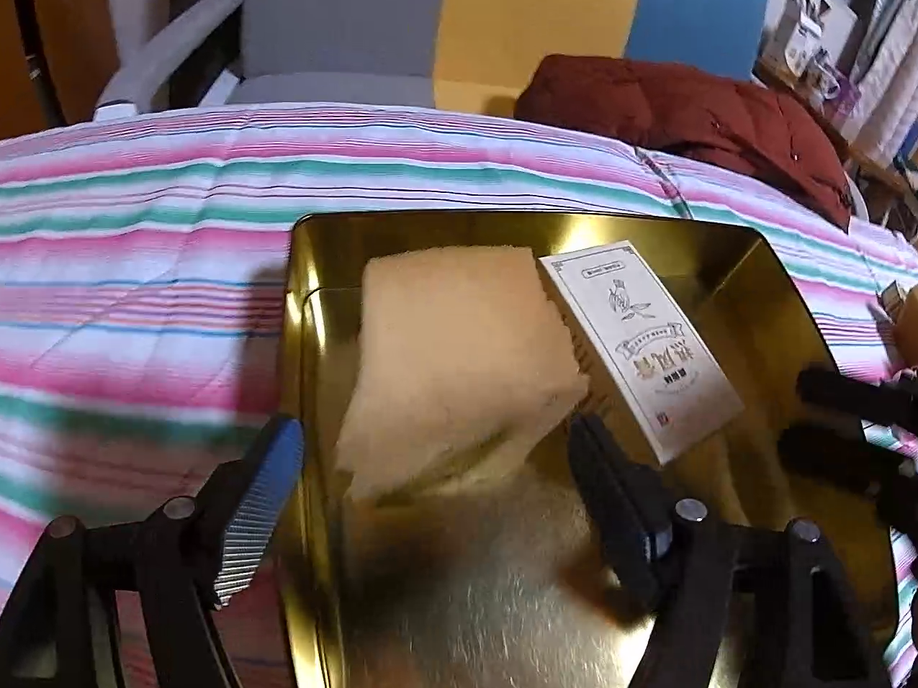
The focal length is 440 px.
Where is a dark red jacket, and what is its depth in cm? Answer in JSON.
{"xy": [695, 112], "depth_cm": 40.5}
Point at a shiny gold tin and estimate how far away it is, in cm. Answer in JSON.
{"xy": [479, 623], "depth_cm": 13.4}
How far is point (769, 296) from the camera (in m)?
0.214
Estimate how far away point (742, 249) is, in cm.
23.0
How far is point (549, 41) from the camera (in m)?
0.723
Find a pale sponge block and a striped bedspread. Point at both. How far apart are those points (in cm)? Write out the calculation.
Pale sponge block: at (458, 342), depth ≈ 14.2 cm
Striped bedspread: at (83, 263), depth ≈ 20.9 cm
Gap in the image plane ≈ 22.5 cm
Depth gap = 20.9 - 14.2 = 6.7 cm
Straight-line distance = √(gap in the image plane² + depth gap²) = √(22.5² + 6.7²) = 23.5 cm
